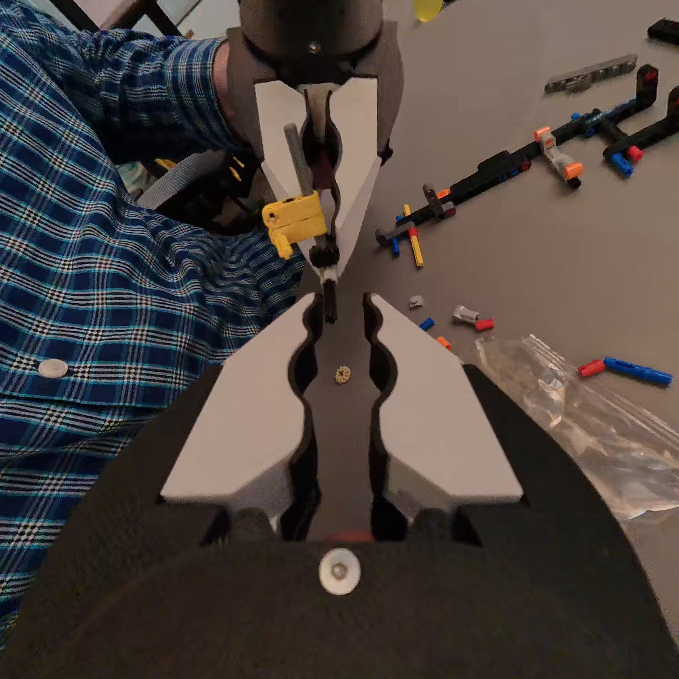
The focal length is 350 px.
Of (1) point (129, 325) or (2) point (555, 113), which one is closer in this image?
(1) point (129, 325)

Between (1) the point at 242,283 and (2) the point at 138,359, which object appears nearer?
(2) the point at 138,359

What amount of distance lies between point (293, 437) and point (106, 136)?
15.52 inches

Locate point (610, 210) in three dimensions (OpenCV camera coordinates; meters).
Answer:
(0.156, -0.074, 0.196)

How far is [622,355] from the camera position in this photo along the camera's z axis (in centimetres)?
16.1

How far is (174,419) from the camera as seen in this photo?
78 mm

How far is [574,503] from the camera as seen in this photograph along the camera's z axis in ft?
0.20

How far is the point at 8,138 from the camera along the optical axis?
207 mm

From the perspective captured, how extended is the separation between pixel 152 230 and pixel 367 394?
0.22m

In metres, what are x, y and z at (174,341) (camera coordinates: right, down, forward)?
(-0.107, 0.001, 0.229)

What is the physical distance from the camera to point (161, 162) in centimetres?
91.2

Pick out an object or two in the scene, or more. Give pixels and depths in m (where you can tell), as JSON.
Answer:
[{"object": "tan gear", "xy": [342, 374], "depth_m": 0.250}, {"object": "axle", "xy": [329, 306]}, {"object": "long black build", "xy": [514, 170], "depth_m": 0.244}]

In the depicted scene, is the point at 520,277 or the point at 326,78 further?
the point at 520,277

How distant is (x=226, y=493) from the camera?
0.210ft

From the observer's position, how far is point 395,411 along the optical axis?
81 mm

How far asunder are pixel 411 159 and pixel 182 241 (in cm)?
22.6

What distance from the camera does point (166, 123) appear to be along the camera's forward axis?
0.31m

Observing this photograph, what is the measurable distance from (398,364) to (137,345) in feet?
0.60
